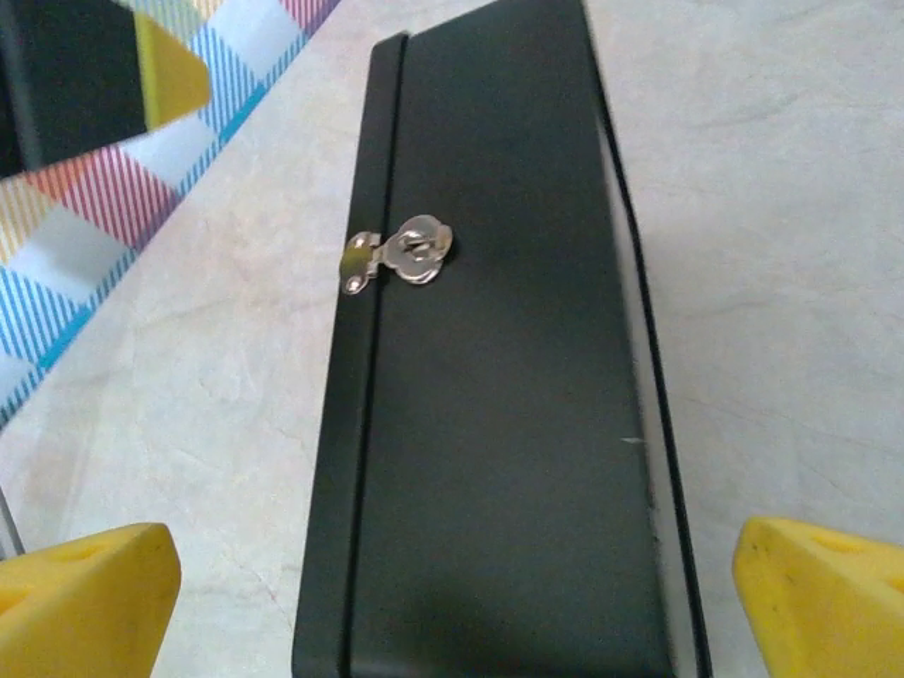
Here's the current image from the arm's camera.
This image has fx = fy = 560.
[INFO] jaw tip to the black box near (497, 530) distance: 3 centimetres
